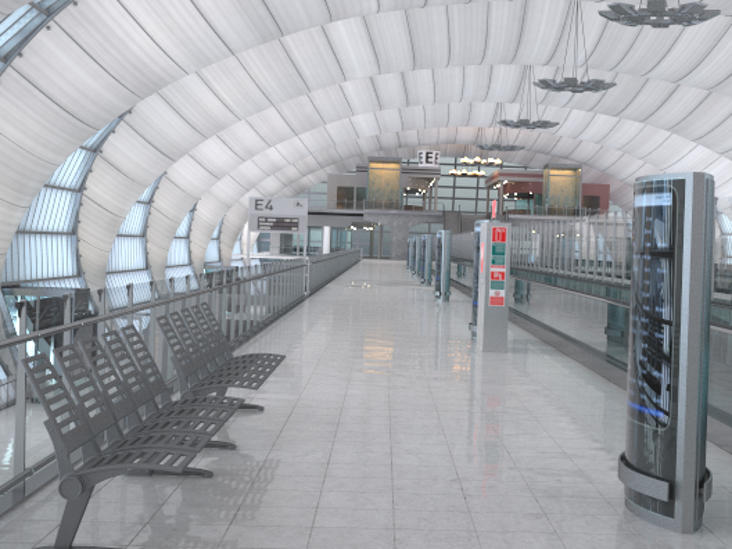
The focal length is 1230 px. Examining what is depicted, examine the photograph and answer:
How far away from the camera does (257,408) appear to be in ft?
34.8

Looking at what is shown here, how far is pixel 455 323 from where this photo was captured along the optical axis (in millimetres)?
23278

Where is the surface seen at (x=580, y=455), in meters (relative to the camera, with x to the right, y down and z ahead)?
(1.52, 1.28, 8.70)

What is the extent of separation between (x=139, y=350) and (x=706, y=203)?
347 centimetres

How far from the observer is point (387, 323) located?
74.3 feet

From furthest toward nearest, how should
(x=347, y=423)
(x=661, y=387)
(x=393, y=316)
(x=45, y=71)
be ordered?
(x=45, y=71), (x=393, y=316), (x=347, y=423), (x=661, y=387)

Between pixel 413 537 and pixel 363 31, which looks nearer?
pixel 413 537

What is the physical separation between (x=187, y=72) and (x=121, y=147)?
15.0 meters

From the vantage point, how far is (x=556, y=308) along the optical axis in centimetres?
1884

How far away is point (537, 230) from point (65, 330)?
2689 centimetres

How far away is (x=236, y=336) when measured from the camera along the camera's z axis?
1737 centimetres

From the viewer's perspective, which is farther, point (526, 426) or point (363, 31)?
point (363, 31)

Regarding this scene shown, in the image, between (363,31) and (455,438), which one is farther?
(363,31)

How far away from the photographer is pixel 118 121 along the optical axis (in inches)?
2452

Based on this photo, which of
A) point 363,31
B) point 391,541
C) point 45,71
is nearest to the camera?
point 391,541

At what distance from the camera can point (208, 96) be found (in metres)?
63.6

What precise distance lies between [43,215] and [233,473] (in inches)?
2097

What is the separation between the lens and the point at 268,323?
21.4 m

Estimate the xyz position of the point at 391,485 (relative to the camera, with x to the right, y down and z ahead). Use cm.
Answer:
(16, 127, 743)

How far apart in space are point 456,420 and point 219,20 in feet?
124

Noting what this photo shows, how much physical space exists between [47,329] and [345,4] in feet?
138

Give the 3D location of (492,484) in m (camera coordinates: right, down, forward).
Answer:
(0.78, 1.29, 7.55)

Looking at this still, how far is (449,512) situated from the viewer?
22.1 ft
